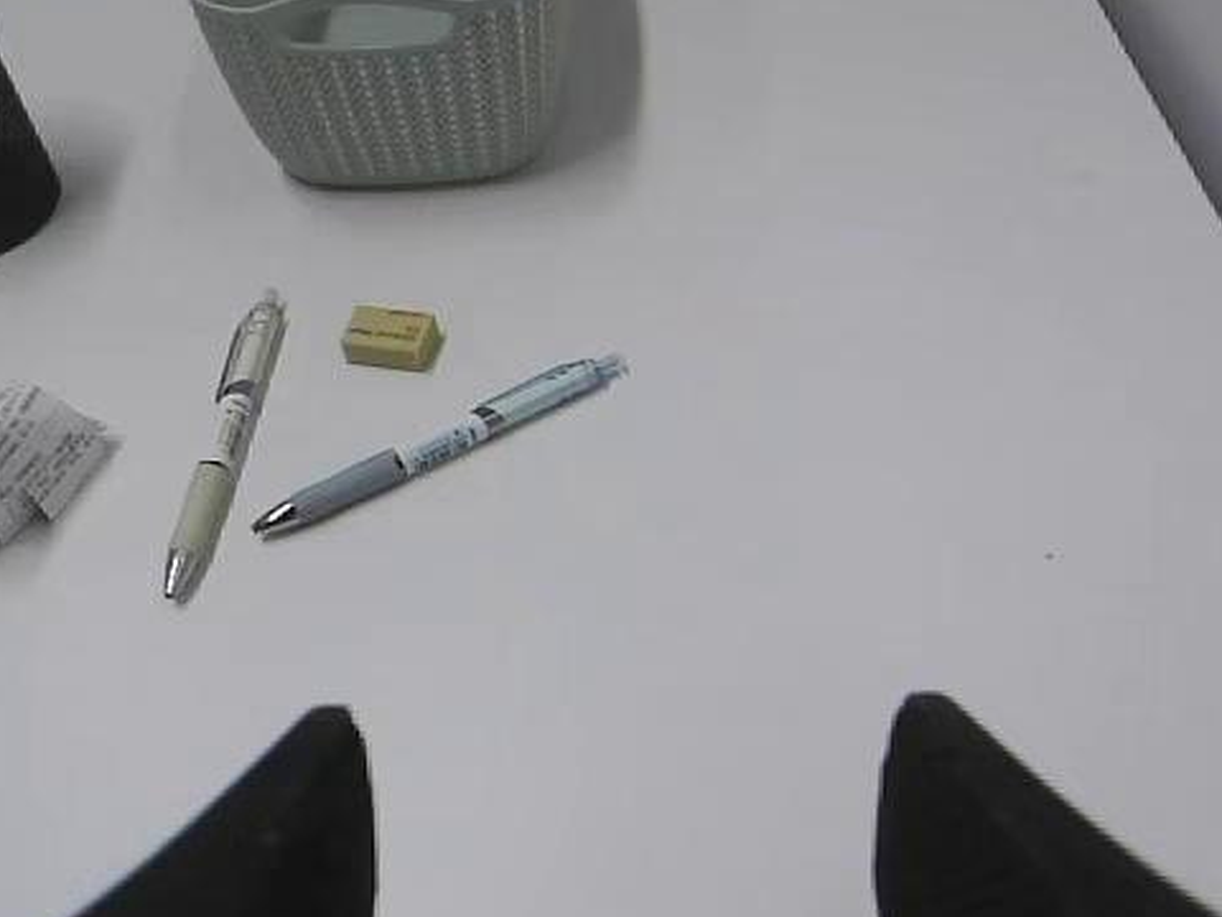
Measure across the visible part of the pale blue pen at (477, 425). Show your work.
Physical size ≈ 14.3 cm
Edge pixels: (258, 532), (620, 357)
Size in pixels = √((620 − 258)² + (532 − 357)²) = 402 px
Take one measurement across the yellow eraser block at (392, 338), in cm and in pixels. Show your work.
Physical size ≈ 3.5 cm
Edge pixels: (344, 333), (440, 344)
Size in pixels = √((440 − 344)² + (344 − 333)²) = 97 px
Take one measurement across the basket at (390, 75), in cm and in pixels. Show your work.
Physical size ≈ 13.1 cm
Edge pixels: (227, 78), (561, 78)
Size in pixels = 561 − 227 = 334 px
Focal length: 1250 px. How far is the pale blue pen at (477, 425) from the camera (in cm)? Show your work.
Distance = focal length × physical size ÷ size in pixels = 1250 × 14.3 ÷ 402 = 44.5 cm
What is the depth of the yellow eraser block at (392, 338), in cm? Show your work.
Distance = focal length × physical size ÷ size in pixels = 1250 × 3.5 ÷ 97 = 45.1 cm
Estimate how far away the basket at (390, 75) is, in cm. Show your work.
Distance = focal length × physical size ÷ size in pixels = 1250 × 13.1 ÷ 334 = 49.0 cm
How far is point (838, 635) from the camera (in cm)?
38.7
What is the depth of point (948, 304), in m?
0.475
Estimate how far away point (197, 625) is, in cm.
40.2
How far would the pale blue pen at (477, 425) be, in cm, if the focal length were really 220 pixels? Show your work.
Distance = focal length × physical size ÷ size in pixels = 220 × 14.3 ÷ 402 = 7.8 cm
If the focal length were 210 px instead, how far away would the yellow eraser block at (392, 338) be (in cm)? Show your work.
Distance = focal length × physical size ÷ size in pixels = 210 × 3.5 ÷ 97 = 7.6 cm
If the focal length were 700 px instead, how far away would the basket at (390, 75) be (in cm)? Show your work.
Distance = focal length × physical size ÷ size in pixels = 700 × 13.1 ÷ 334 = 27.5 cm
